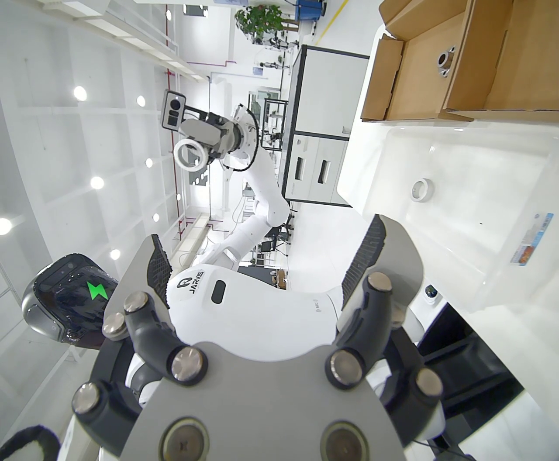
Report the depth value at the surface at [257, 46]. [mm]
5283 millimeters
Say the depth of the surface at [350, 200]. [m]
0.823 meters
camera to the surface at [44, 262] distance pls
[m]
3.001 meters
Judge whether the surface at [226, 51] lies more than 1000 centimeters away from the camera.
no
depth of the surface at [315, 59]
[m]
0.875 meters
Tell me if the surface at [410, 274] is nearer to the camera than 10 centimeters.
yes
